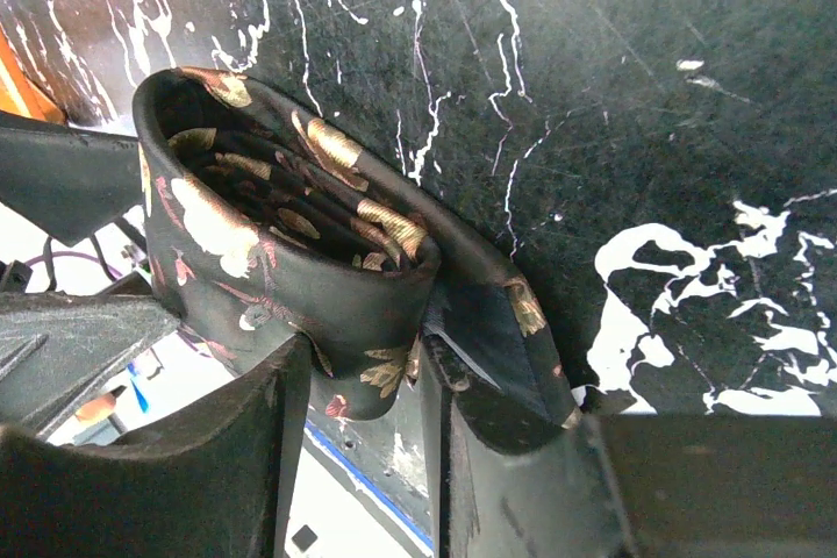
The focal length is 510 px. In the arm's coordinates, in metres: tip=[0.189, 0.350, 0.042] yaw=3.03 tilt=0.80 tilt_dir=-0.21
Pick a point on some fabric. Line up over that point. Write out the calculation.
Fabric: at (338, 264)
Going straight down, the gripper lands at: (362, 343)
Gap right in the picture ≈ 0.001 m
Gap up in the picture ≈ 0.037 m
Picture right, in the arm's axes = (cos(yaw), sin(yaw)) = (cos(3.03), sin(3.03)) = (-0.994, 0.111)
Picture up, in the arm's axes = (-sin(yaw), cos(yaw)) = (-0.111, -0.994)
Move = gap right × picture right + gap up × picture up = 0.001 × (-0.994, 0.111) + 0.037 × (-0.111, -0.994) = (-0.005, -0.037) m
Goal = tip + move = (0.189, 0.350) + (-0.005, -0.037) = (0.184, 0.313) m
Length of the move = √((-0.005)² + (-0.037)²) = 0.037 m
Lined up before moving (within 0.02 m)? 0.037 ≥ 0.02, so no
